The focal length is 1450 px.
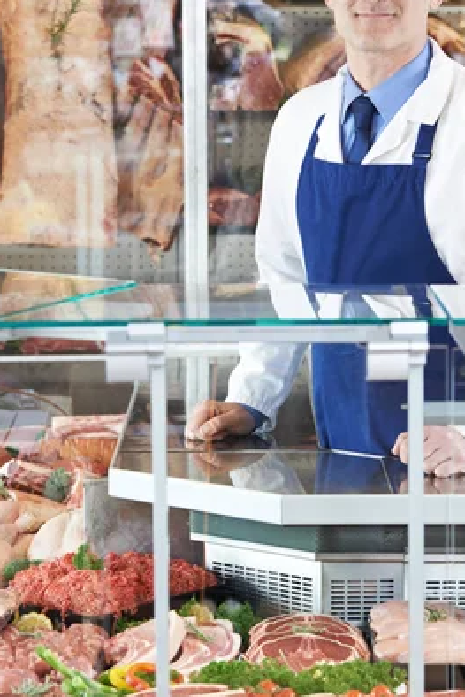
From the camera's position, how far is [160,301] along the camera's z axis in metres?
2.15

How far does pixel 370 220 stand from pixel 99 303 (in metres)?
1.58

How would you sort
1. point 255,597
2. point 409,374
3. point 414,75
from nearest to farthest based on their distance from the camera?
point 409,374
point 255,597
point 414,75

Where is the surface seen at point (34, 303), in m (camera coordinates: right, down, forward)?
(-0.28, -0.06, 2.04)

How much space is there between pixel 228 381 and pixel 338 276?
145cm

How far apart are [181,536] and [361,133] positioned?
1876 millimetres

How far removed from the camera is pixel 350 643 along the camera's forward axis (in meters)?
2.22

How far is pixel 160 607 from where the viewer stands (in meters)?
2.01

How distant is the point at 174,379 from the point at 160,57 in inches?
132

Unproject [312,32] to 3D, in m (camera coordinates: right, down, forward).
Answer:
(0.29, -1.16, 5.30)

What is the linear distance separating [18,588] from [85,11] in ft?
11.6

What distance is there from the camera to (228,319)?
76.5 inches

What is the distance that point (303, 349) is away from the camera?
2.05 m

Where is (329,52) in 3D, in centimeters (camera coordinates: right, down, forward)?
(36, -109, 530)

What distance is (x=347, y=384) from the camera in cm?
207

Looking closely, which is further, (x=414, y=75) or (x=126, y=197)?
(x=126, y=197)

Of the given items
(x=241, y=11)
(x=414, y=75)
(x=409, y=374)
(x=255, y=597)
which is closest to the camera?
(x=409, y=374)

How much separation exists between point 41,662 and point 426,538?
0.57 m

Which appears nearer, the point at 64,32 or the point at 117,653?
the point at 117,653

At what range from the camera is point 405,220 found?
3532 millimetres

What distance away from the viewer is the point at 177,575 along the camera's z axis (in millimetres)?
2187

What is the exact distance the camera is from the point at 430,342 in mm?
1907

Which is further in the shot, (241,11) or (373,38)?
(241,11)
